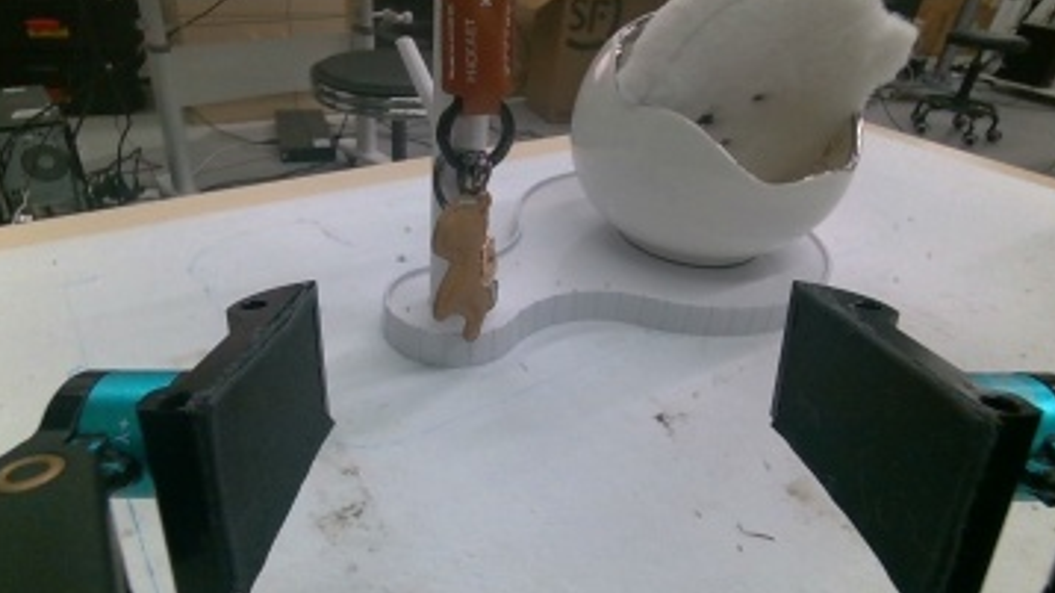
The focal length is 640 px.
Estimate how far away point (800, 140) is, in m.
0.30
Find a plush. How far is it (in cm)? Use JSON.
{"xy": [767, 51], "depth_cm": 25.5}
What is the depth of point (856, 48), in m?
0.26
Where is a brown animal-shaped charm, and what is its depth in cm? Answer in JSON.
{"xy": [461, 246], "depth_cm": 23.8}
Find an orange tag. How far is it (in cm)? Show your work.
Pixel: (475, 69)
Edges: (443, 48), (508, 48)
Size in the image = 508 − 443 = 65 px
True size ≈ 2.1 cm
Distance from the camera = focal length × true size / size in the image = 640 × 2.1 / 65 = 20.7 cm
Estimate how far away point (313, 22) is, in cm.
169.2
